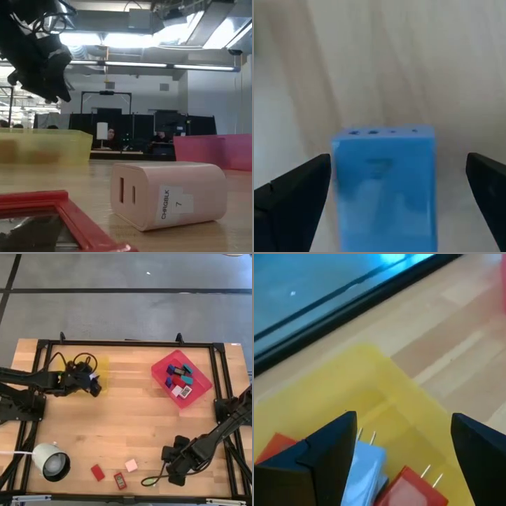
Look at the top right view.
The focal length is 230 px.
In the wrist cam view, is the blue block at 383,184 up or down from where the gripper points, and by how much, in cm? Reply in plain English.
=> 0.2 cm down in the tool frame.
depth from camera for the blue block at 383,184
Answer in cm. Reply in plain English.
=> Close to 9.6 cm.
